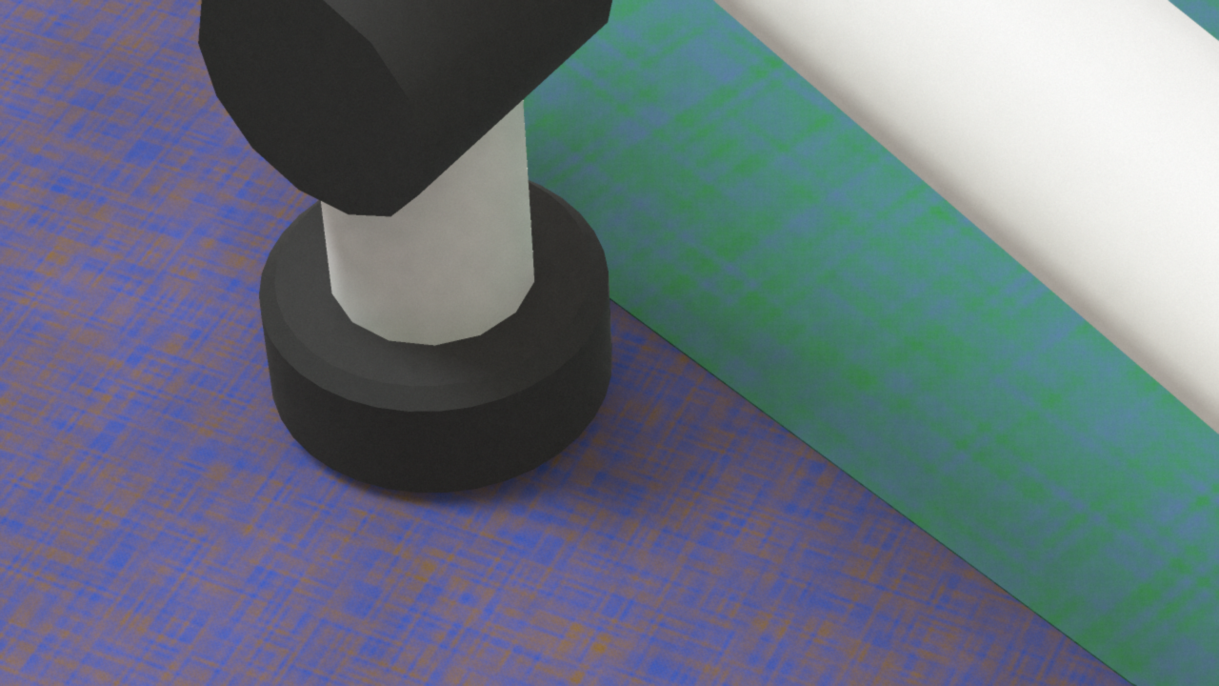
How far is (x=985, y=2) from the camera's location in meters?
0.549

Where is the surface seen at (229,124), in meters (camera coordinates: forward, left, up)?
(0.902, 0.096, 0.055)

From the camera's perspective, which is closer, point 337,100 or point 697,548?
point 337,100

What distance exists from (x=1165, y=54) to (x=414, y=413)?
0.283 metres

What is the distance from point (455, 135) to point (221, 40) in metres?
0.055

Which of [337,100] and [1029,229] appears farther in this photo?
[337,100]

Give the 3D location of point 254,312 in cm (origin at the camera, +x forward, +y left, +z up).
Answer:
(85.5, 8.5, 0.7)

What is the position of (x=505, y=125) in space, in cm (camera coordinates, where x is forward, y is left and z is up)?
(76.4, 2.2, 4.7)

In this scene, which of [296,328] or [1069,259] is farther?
[296,328]

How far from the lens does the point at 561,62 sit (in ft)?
2.504

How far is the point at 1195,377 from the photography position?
21.08 inches

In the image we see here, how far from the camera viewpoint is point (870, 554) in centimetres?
79.6

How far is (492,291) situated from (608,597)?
73 mm

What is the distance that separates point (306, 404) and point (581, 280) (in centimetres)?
6.8

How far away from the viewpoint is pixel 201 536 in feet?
2.645

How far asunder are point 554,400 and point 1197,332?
288 mm

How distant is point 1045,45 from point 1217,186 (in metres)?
0.035

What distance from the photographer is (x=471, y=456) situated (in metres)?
0.801

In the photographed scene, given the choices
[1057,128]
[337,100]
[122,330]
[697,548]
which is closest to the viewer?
[1057,128]

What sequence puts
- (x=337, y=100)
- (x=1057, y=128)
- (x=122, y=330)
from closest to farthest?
(x=1057, y=128) < (x=337, y=100) < (x=122, y=330)

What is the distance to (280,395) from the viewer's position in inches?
32.17

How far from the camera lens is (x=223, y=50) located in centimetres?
74.9

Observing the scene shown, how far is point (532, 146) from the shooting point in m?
0.892
